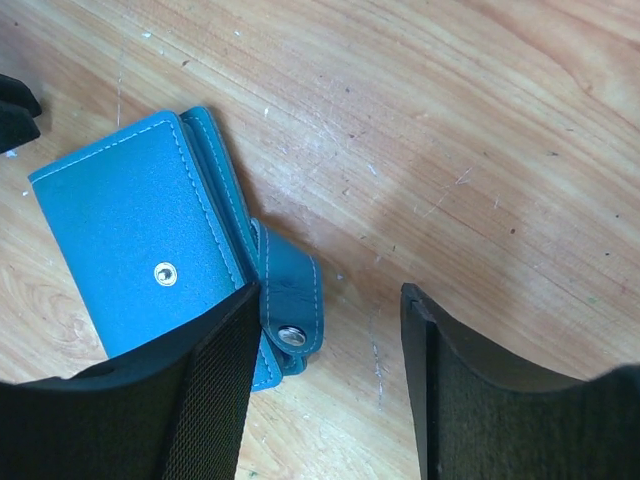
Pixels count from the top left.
Question: Along the viewing direction, how far away is the surface at (x=513, y=406)?
Answer: approximately 1.8 inches

Question: Which is nearest the camera out of the surface at (x=544, y=386) and the surface at (x=508, y=278)?
Answer: the surface at (x=544, y=386)

Question: What's the depth to the surface at (x=523, y=89)?
Answer: approximately 4.9 inches

Question: Please report the distance between the lens and the surface at (x=373, y=262).
Answer: approximately 6.0 inches

Question: please estimate depth for the surface at (x=203, y=402)
Answer: approximately 3.4 inches

Question: distance from camera to the surface at (x=437, y=321)?
Answer: approximately 4.0 inches

Question: Find the real distance, not the image one, between the surface at (x=373, y=262) and the surface at (x=203, y=402).
Answer: approximately 3.2 inches

